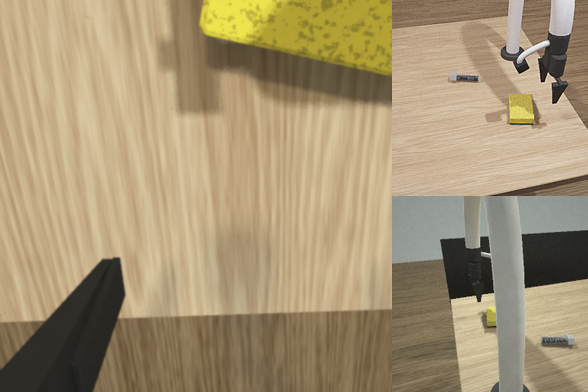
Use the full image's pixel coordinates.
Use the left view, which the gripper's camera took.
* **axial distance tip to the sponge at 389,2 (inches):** 2.6
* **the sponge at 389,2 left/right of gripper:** right
